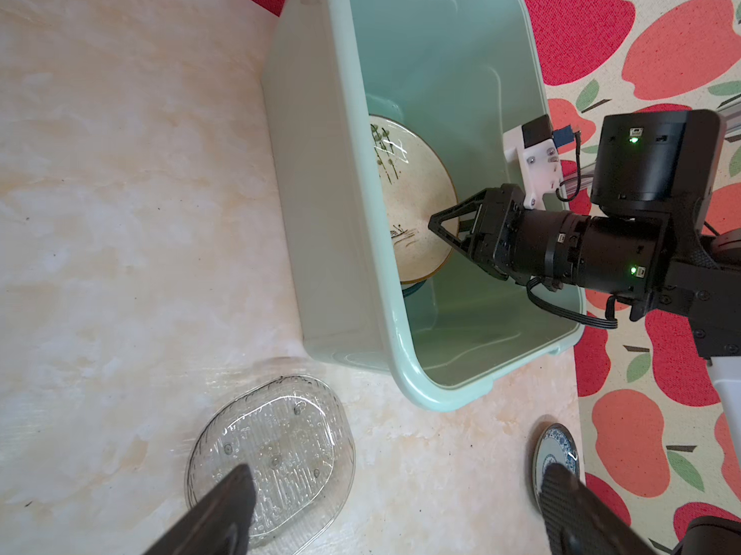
<question>0.2m forward along the gripper axis — would that still leave it short of the mint-green plastic bin at (428, 60)?</question>
<answer>Yes</answer>
<question>To grab the mint-green plastic bin at (428, 60), do I steer left or right?</question>
<answer>right</answer>
<question>For the tool to point directly at the mint-green plastic bin at (428, 60), does it move up or down in the camera picture?</question>
<answer>up</answer>
